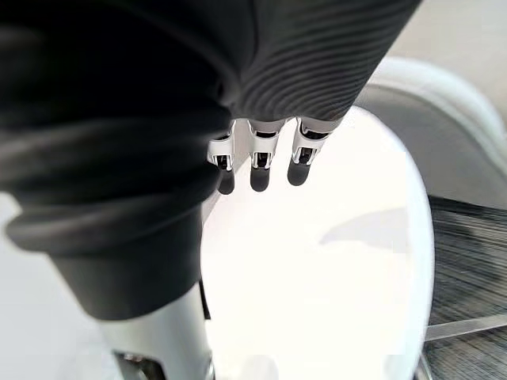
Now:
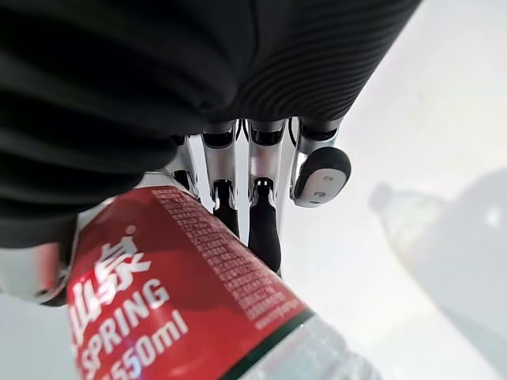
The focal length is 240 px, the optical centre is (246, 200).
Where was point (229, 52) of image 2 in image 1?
on the gripper
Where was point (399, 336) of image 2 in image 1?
out of view
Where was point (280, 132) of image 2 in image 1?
on the gripper
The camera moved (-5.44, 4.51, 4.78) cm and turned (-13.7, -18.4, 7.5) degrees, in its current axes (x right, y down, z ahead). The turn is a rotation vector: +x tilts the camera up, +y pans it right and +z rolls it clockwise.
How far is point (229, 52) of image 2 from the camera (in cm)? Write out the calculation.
Match in image 1: it moves with the camera, so can't triangulate
Depth ≈ 4.9 cm
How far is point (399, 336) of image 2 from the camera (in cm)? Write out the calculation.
Match in image 1: out of view, so can't triangulate
Depth ≈ 20.4 cm
